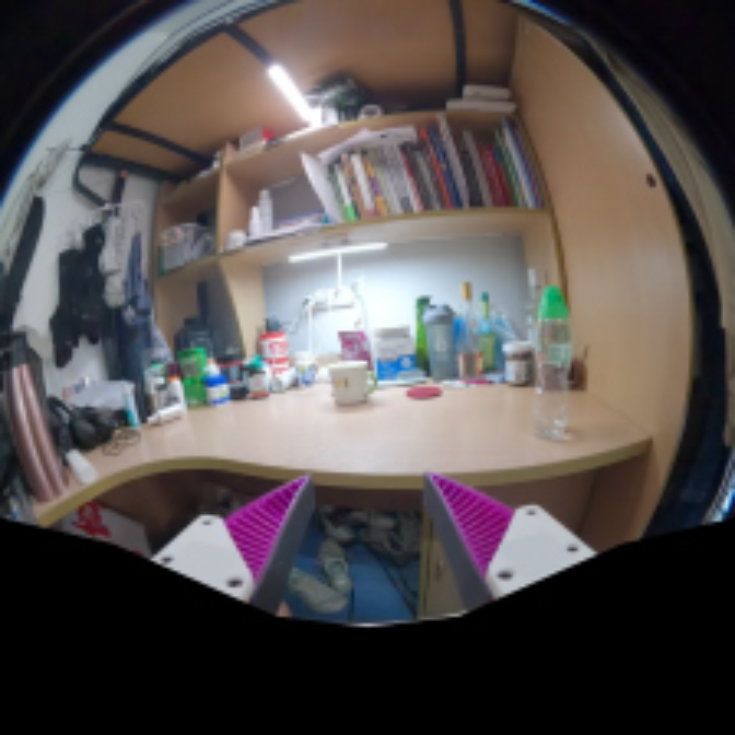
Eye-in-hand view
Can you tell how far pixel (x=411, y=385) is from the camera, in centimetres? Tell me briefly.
It's 80cm away.
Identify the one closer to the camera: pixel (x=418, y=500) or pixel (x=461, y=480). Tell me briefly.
Pixel (x=461, y=480) is the nearer one.
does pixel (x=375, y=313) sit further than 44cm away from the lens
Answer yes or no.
Yes
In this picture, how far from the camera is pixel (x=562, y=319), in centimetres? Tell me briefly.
Approximately 33cm.
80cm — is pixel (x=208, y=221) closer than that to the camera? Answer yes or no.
No
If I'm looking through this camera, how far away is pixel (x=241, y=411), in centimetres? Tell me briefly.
69cm or so.
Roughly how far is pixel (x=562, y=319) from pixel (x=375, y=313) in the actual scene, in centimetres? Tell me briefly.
Around 81cm, point to point.
